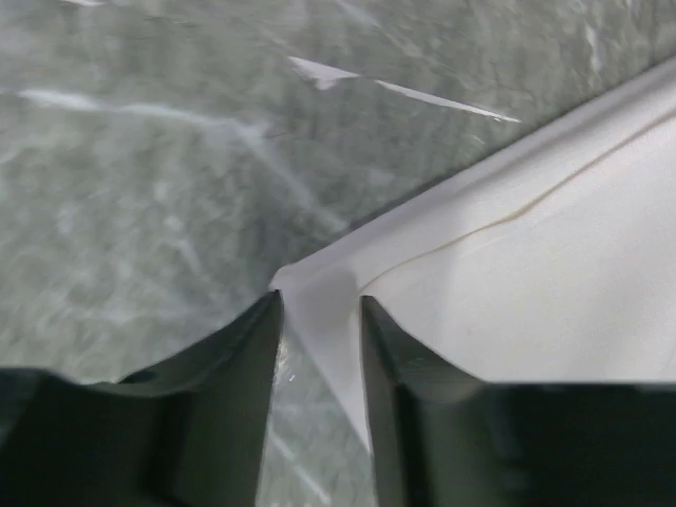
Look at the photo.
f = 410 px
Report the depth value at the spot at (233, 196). 7.0 inches
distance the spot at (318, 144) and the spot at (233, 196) 1.7 inches
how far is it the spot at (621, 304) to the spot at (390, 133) 5.0 inches
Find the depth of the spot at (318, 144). 6.9 inches
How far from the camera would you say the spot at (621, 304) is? 7.1 inches
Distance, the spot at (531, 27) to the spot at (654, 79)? 2.2 inches
